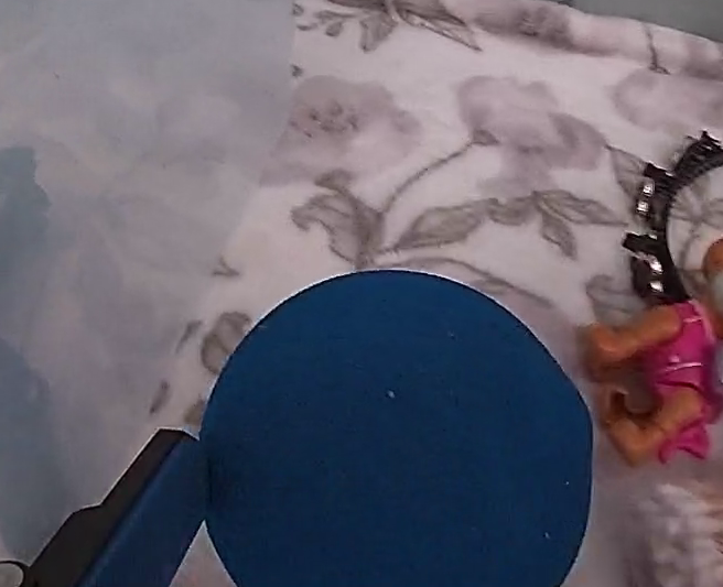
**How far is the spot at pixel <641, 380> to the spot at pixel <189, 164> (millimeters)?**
Approximately 138 millimeters

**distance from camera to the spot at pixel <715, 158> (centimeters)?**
Approximately 23.6 centimeters

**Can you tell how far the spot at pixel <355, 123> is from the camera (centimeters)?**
Approximately 25.3 centimeters

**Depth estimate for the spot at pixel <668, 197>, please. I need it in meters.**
Approximately 0.225 meters

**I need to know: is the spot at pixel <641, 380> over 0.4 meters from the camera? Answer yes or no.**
No

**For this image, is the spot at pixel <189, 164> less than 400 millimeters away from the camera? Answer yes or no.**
Yes

